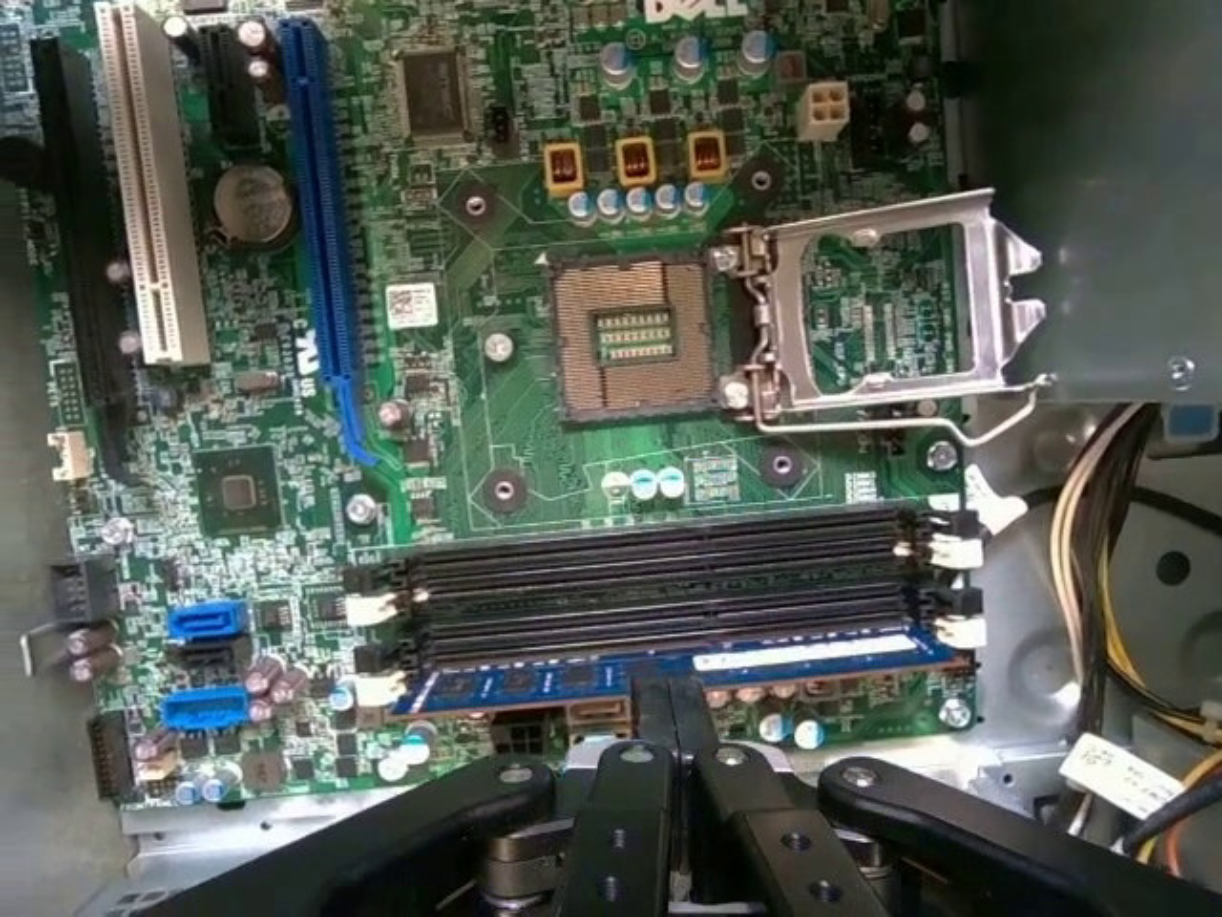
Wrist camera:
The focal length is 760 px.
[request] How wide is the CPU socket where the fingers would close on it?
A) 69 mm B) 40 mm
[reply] B
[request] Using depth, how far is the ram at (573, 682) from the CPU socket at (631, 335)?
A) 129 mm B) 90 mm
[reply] B
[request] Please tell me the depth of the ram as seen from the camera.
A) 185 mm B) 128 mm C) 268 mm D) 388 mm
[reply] A
